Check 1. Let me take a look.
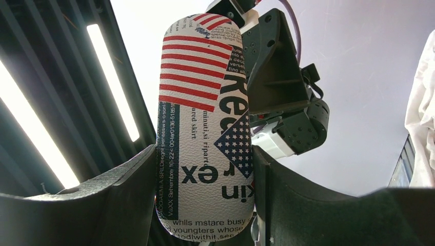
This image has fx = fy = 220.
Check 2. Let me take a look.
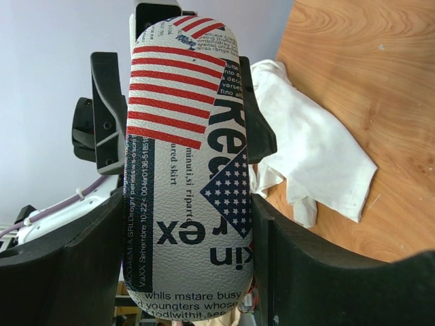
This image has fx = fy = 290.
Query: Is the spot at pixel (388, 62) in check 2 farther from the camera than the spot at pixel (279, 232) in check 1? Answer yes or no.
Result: Yes.
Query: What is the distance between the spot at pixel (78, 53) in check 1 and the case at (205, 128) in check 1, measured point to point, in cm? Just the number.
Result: 211.0
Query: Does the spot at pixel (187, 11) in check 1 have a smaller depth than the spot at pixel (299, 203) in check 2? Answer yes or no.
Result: No.
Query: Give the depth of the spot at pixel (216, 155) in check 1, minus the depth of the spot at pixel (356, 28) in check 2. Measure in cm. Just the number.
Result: -25.6
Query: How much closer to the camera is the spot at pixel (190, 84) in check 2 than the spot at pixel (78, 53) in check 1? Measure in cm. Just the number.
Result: 167.8
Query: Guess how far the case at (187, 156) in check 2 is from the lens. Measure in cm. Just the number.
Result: 13.5
